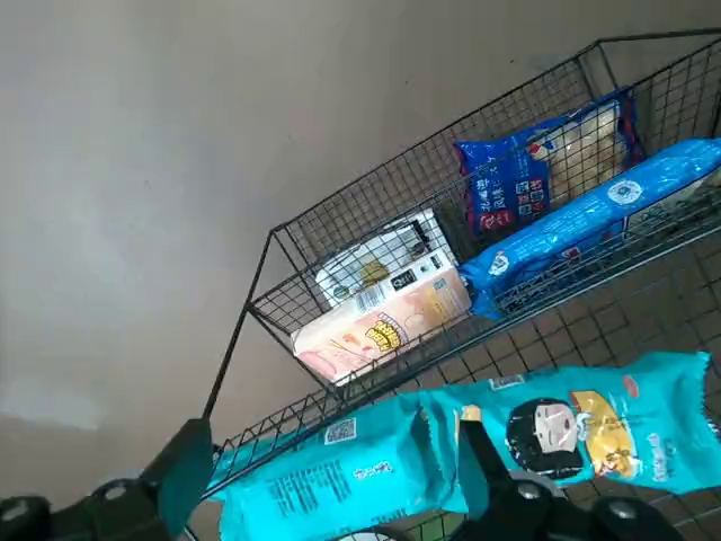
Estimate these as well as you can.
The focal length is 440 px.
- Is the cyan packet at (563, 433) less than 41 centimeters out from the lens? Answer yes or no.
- Yes
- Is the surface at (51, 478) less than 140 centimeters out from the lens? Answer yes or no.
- Yes
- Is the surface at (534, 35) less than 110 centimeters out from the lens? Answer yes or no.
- Yes
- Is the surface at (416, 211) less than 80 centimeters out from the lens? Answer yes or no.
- Yes
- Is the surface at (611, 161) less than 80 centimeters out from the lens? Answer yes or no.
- Yes
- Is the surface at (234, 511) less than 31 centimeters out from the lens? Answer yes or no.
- Yes
